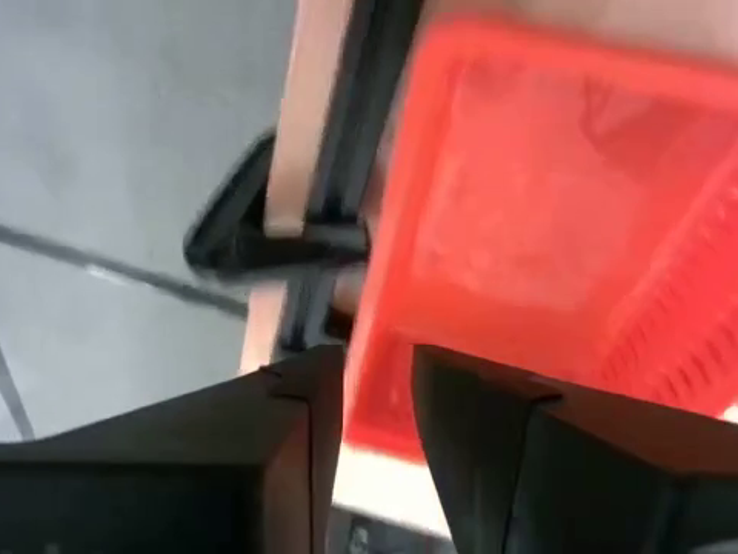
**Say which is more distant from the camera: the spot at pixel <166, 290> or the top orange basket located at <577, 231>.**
the spot at pixel <166, 290>

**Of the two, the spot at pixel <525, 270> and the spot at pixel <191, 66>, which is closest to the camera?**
the spot at pixel <525, 270>

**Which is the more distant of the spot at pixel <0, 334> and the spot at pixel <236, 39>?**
the spot at pixel <0, 334>

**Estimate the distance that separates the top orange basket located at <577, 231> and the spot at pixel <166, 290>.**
129.2 cm

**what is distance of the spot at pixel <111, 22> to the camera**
91.0 cm

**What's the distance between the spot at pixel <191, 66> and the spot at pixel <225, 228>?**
87.4 cm

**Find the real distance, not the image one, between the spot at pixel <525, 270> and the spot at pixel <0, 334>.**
193.5 cm

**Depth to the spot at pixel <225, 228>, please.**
20.5 cm

